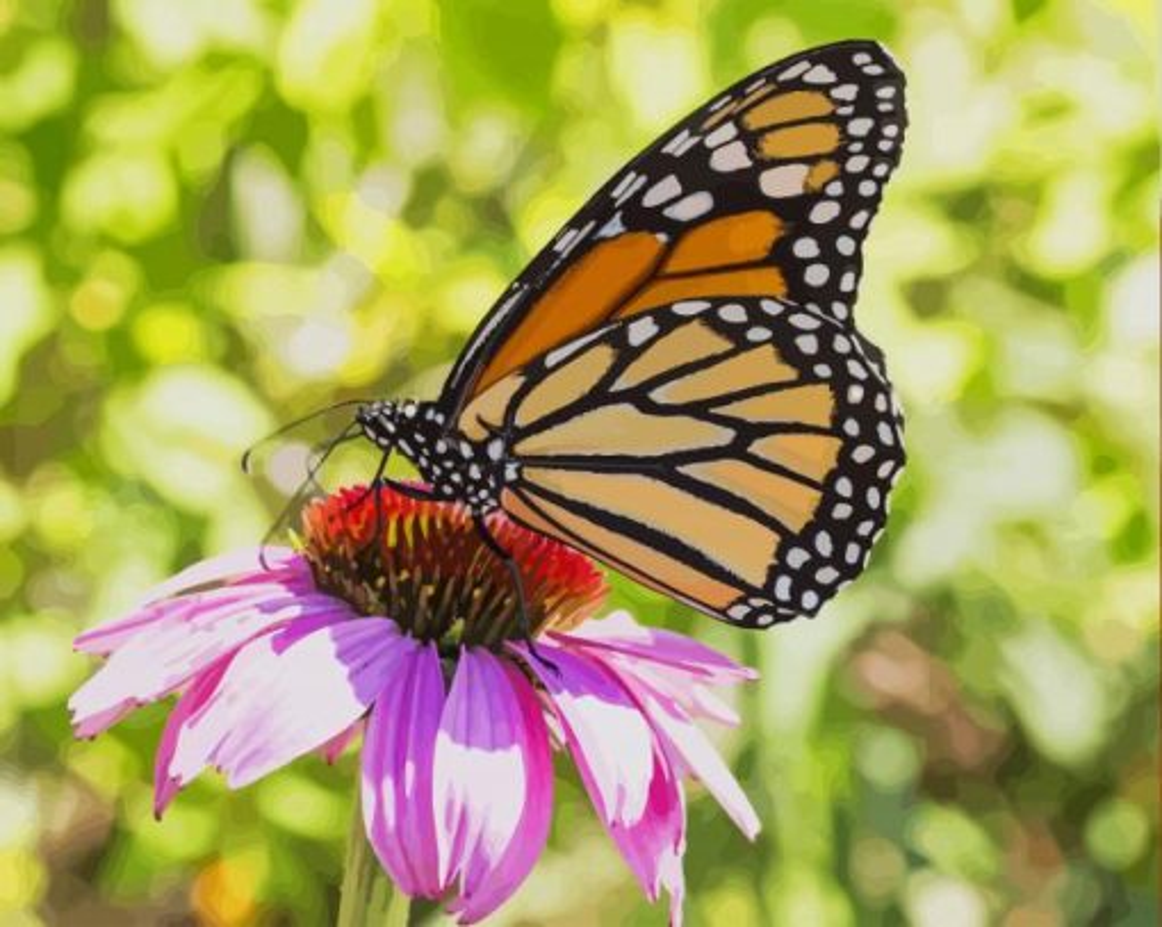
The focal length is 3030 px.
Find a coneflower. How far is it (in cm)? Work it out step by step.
Pixel: (427, 693)
Edges: (78, 638), (727, 768)
Size in the image = sqrt((727 - 78)**2 + (768 - 638)**2) = 662 px
Real size ~ 6.0 cm
Distance = focal length * real size / size in the image = 3030 * 6.0 / 662 = 27.5 cm
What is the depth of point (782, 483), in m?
0.324
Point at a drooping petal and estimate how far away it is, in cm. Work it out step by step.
Pixel: (187, 647)
Edges: (69, 707), (324, 595)
Size in the image = sqrt((324 - 69)**2 + (707 - 595)**2) = 279 px
Real size ~ 2.5 cm
Distance = focal length * real size / size in the image = 3030 * 2.5 / 279 = 27.2 cm
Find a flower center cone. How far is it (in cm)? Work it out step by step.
Pixel: (445, 568)
Edges: (304, 534), (598, 604)
Size in the image = sqrt((598 - 304)**2 + (604 - 534)**2) = 302 px
Real size ~ 2.8 cm
Distance = focal length * real size / size in the image = 3030 * 2.8 / 302 = 28.1 cm
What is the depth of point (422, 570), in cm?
28.1
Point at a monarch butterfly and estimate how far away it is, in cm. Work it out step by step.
Pixel: (693, 356)
Edges: (516, 575), (880, 51)
Size in the image = sqrt((880 - 516)**2 + (575 - 51)**2) = 638 px
Real size ~ 6.8 cm
Distance = focal length * real size / size in the image = 3030 * 6.8 / 638 = 32.3 cm
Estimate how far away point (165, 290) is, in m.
0.398
